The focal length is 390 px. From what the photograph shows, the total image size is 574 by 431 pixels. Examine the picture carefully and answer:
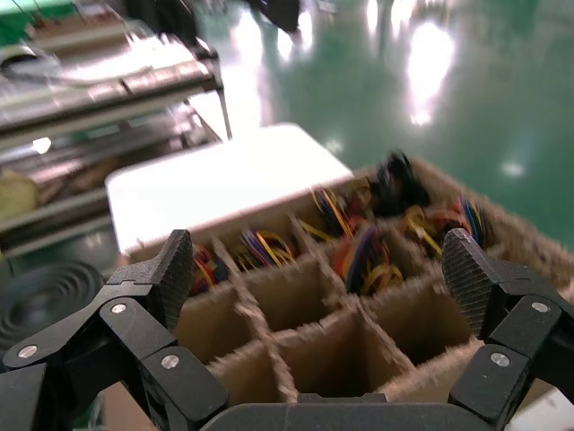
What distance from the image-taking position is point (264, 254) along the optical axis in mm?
432

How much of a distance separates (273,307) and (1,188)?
4.607 ft

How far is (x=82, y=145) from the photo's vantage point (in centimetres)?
173.1

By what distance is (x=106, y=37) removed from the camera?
167.6 centimetres

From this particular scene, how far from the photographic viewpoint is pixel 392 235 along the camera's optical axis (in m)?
0.450

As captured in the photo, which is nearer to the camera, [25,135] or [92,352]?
[92,352]

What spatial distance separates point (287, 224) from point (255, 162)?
54.1cm

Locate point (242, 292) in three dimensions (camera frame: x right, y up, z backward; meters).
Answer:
(-0.045, -0.078, -0.396)

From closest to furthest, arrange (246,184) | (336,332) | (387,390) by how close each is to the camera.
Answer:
(387,390) → (336,332) → (246,184)

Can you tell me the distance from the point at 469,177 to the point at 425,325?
188.5 centimetres

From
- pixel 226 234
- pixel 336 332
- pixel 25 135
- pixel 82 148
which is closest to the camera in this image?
pixel 336 332

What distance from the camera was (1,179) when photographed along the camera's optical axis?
1.420 m

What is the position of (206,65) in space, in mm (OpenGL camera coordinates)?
(-281, 526, -1374)

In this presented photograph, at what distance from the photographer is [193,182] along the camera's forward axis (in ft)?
3.153

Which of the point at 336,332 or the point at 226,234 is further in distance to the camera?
the point at 226,234

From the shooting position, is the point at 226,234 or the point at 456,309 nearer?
the point at 456,309

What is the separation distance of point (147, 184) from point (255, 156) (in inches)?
11.01

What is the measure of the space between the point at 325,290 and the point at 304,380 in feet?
0.319

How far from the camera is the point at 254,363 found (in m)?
0.344

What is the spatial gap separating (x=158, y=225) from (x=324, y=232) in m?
0.495

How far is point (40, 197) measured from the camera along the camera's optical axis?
145.5 centimetres

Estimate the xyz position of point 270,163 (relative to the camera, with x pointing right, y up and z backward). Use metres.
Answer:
(-0.042, 0.131, -0.997)

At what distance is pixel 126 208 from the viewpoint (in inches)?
35.72
